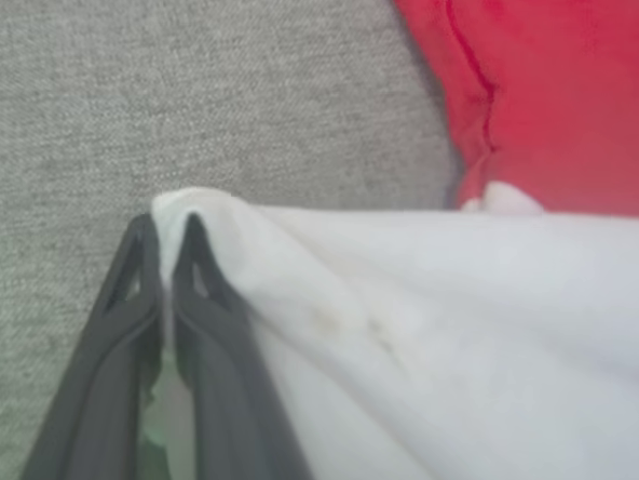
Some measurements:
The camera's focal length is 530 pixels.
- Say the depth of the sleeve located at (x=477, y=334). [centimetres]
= 9.8
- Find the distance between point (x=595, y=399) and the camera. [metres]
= 0.099
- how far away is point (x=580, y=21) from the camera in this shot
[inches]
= 4.9
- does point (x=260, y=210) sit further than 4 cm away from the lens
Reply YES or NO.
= YES
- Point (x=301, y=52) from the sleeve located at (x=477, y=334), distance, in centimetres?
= 6.4
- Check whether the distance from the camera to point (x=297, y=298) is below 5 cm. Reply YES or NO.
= NO
